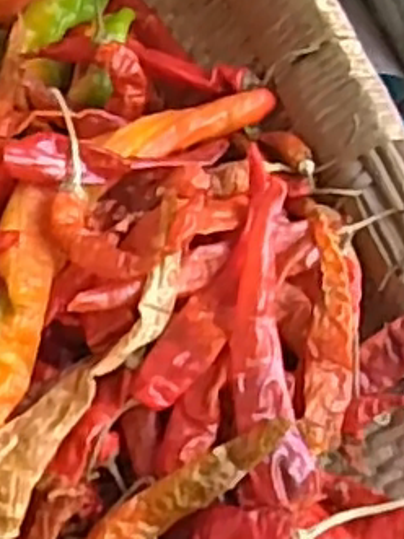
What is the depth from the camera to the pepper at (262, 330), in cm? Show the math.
Opposite edges: (250, 145), (287, 503)
True size across the view ≈ 12.1 cm
Apparent size = √((287 − 250)² + (503 − 145)²) = 360 px
Focal length ≈ 960 px
Distance from the camera = focal length × true size / apparent size = 960 × 12.1 / 360 = 32.3 cm
